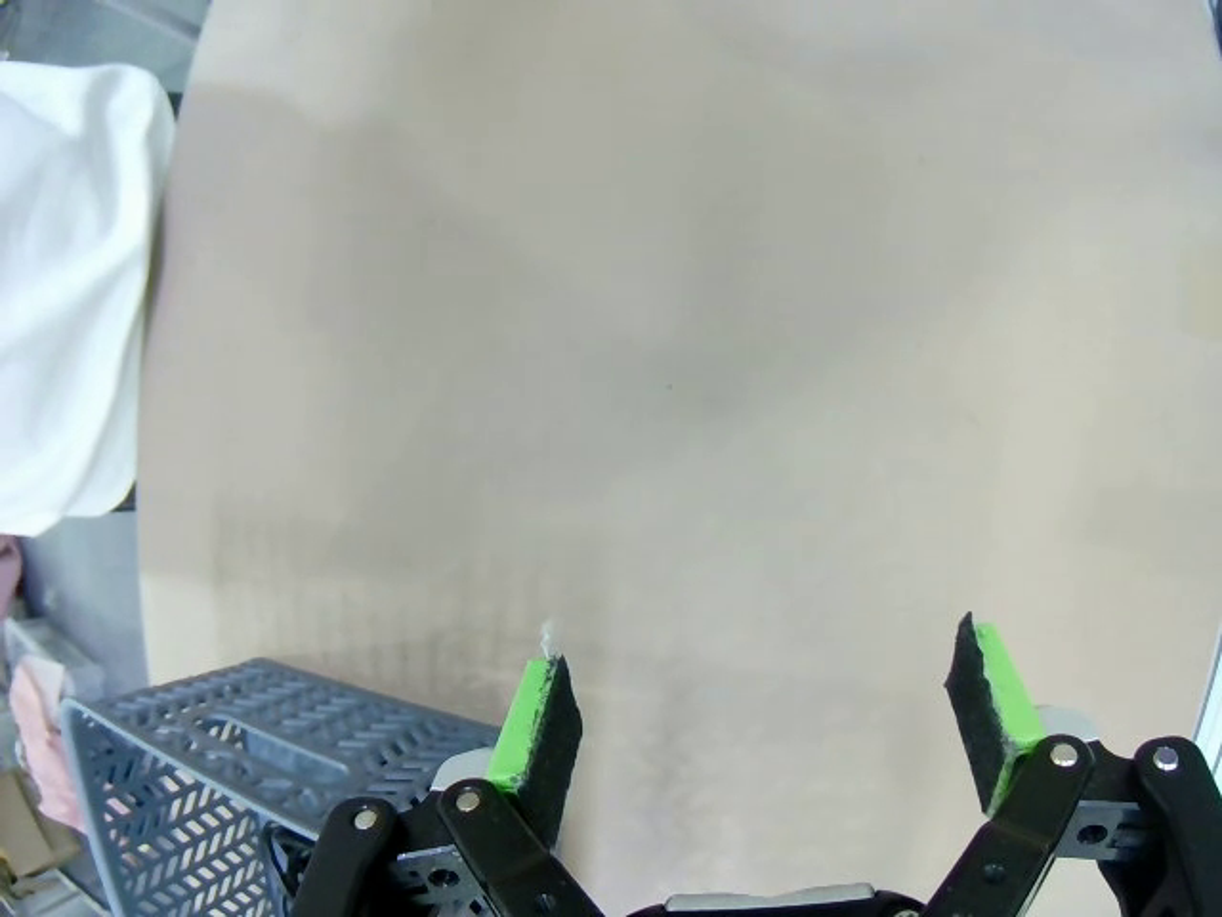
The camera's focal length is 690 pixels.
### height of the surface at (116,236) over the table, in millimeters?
about 30mm

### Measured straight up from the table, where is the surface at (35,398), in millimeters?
about 52mm

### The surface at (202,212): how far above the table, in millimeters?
about 0mm

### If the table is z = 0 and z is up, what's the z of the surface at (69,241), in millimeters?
about 62mm

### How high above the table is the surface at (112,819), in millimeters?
about 112mm

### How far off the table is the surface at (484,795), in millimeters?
about 191mm

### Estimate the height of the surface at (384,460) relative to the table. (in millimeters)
about 0mm

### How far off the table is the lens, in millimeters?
about 269mm

